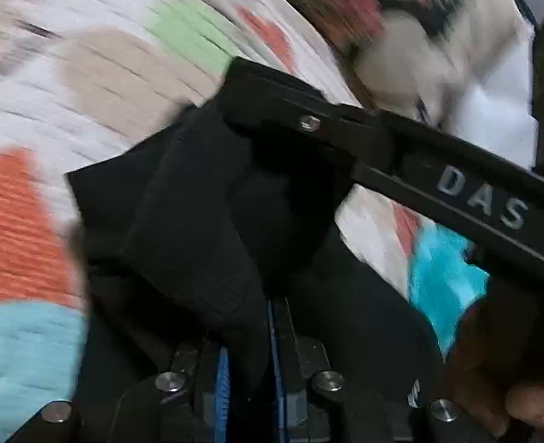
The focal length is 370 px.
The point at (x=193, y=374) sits 8.2 cm from the camera.
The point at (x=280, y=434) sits 6.7 cm from the camera.
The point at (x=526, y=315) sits 8.5 cm from the camera.
